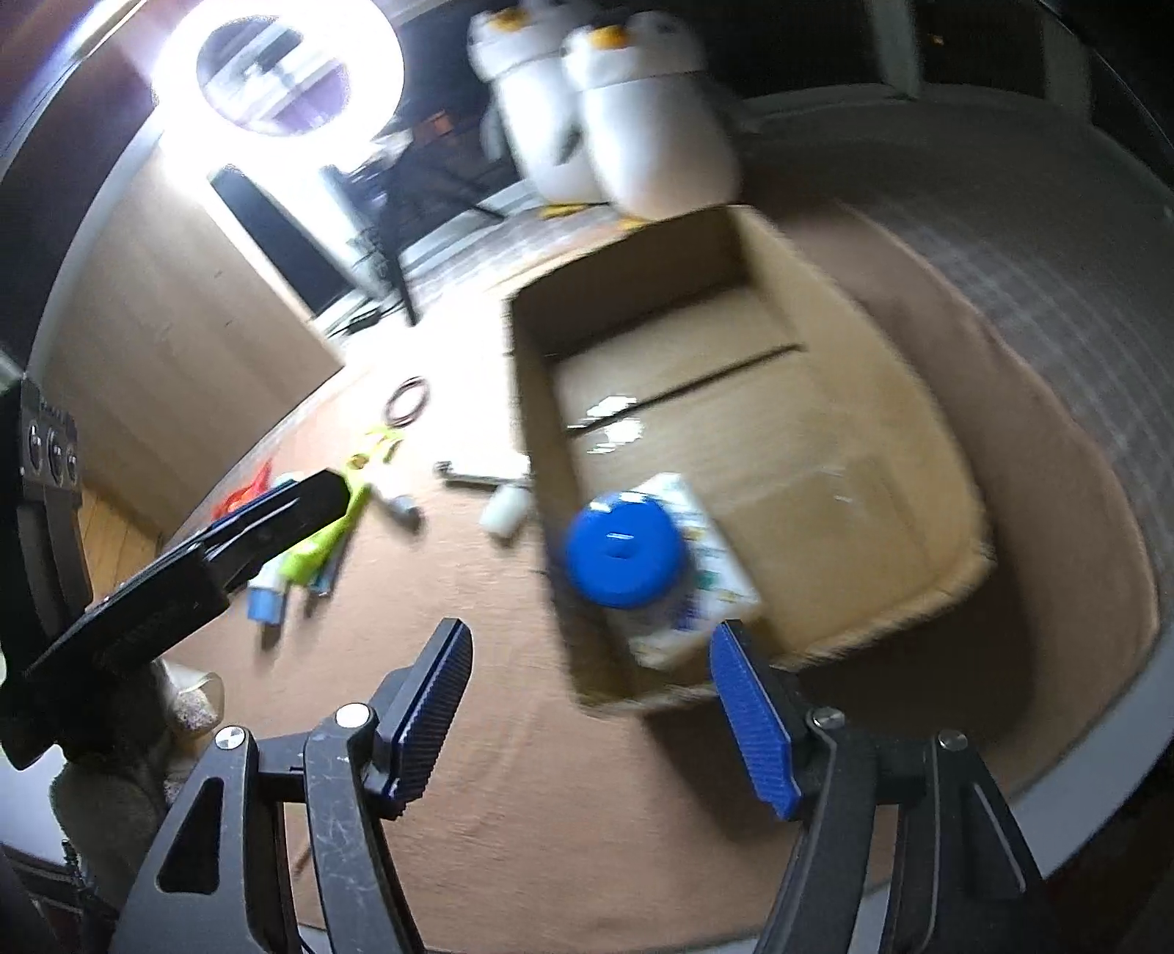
Q: What's the grasp width for the blue round lid at [625, 548]? In mm, please.
A: 48 mm
Q: I'd like the distance from the camera to the cardboard box at [690, 349]. In mm, please.
A: 271 mm
Q: Measure how far the cardboard box at [690, 349] and the blue round lid at [625, 548] are from each other. In mm, please.
A: 154 mm
Q: What's the depth to the blue round lid at [625, 548]? In mm, please.
A: 184 mm
